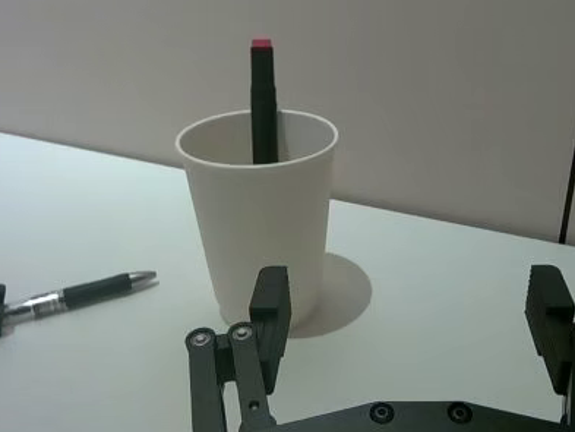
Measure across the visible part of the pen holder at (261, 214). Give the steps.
Real span: about 6.9 cm
Opposite edges: (196, 215), (326, 218)
Apparent span = sqrt((326 - 196)^2 + (218 - 215)^2) = 130 px
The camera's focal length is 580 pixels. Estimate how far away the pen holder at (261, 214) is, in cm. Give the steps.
Depth = focal length * real span / apparent span = 580 * 6.9 / 130 = 30.8 cm
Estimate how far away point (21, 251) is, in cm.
41.0
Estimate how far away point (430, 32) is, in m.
0.41
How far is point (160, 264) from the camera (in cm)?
39.8
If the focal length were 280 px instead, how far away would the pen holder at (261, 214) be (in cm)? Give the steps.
Depth = focal length * real span / apparent span = 280 * 6.9 / 130 = 14.9 cm
